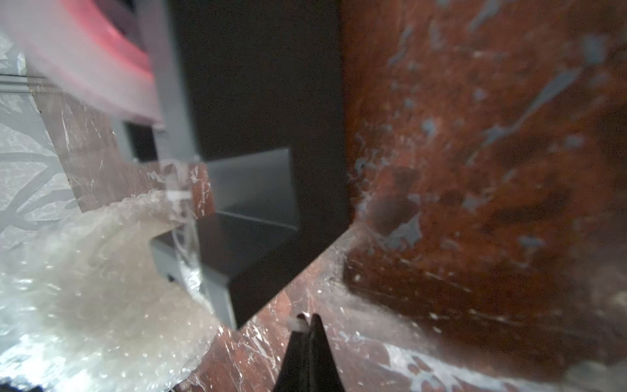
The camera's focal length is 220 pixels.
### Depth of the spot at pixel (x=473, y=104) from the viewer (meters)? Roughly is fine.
That's 0.06 m.

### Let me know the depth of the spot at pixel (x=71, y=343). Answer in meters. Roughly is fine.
Its depth is about 0.10 m.

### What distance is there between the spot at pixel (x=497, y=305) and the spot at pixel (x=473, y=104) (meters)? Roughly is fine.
roughly 0.06 m

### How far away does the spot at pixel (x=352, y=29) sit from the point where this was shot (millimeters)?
It's about 71 mm away.

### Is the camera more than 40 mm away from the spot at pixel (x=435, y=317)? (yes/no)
yes

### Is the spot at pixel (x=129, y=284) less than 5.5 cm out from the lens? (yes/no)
no

